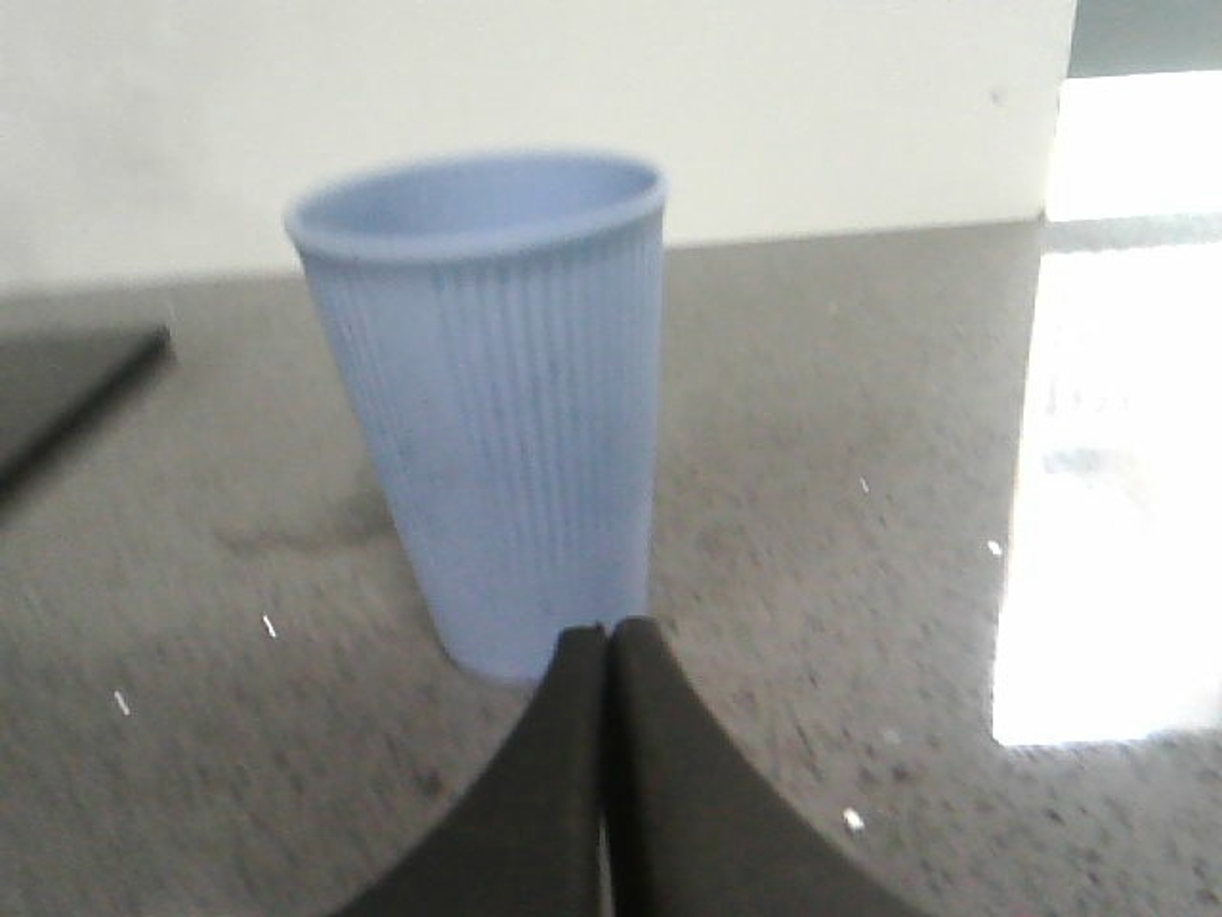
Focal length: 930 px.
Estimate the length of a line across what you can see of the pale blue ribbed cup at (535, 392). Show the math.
Real span ≈ 6.6 cm
Opposite edges: (373, 452), (657, 348)
Span in pixels = √((657 - 373)² + (452 - 348)²) = 302 px
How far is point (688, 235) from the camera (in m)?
0.548
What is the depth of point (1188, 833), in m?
0.177
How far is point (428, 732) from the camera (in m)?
0.217
